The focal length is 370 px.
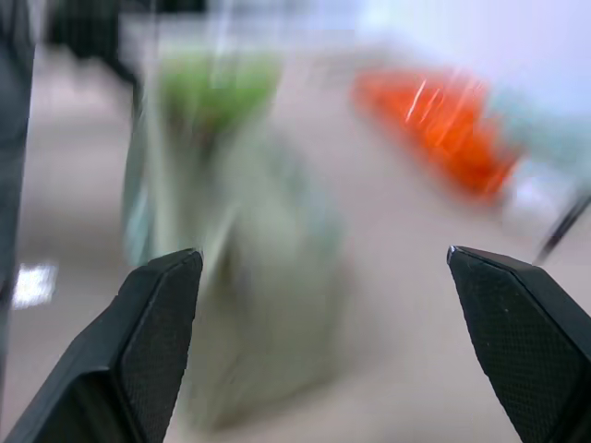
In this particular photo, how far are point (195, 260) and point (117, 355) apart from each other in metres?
0.041

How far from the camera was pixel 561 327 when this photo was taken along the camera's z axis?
61 millimetres

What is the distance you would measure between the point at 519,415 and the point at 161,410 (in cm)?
7.0

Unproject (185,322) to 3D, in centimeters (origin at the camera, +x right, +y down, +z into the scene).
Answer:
(-2.5, 2.4, 8.6)

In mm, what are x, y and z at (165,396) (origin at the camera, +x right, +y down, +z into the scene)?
(-25, 35, 72)

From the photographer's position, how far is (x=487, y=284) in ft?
0.270

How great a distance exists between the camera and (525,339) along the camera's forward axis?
69mm

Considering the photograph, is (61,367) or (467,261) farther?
(467,261)

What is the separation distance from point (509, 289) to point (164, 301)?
70mm

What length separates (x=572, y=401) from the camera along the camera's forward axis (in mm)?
60

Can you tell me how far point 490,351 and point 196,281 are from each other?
73mm

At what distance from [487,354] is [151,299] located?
0.075m

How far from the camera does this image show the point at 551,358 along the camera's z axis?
0.062m

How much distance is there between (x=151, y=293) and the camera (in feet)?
0.226

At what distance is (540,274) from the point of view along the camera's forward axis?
0.242 ft

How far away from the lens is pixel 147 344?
6.5 cm

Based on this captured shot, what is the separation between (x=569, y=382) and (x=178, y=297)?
2.95 inches

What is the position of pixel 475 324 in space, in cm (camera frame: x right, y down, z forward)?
(4.5, 2.5, 8.8)

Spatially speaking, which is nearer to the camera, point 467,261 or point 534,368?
point 534,368

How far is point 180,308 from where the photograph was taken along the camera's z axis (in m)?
0.082
